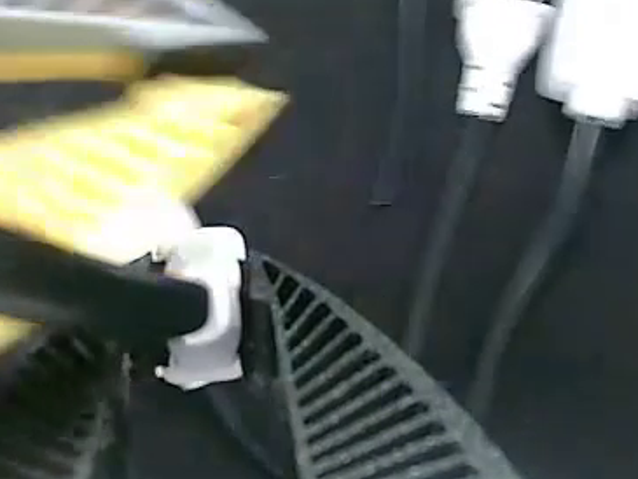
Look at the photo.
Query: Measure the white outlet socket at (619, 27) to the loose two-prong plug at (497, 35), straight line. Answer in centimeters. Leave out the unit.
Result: 3.4
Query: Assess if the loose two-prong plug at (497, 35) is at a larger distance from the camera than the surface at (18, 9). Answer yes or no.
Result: Yes
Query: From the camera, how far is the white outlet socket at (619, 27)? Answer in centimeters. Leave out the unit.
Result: 23.8
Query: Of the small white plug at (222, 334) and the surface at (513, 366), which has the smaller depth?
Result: small white plug at (222, 334)
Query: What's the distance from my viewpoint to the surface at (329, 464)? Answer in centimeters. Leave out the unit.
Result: 9.2
